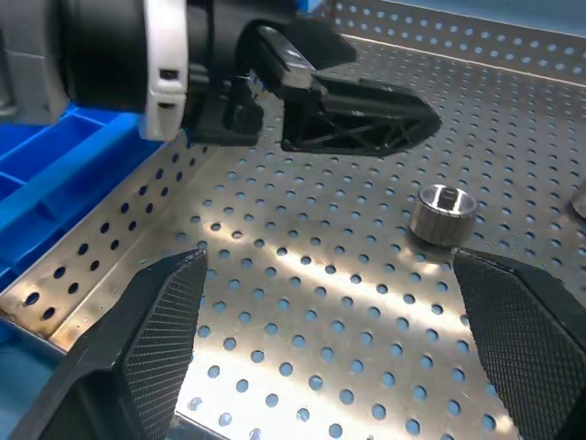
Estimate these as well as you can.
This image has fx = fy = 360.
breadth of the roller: 35 mm.
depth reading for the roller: 212 mm.
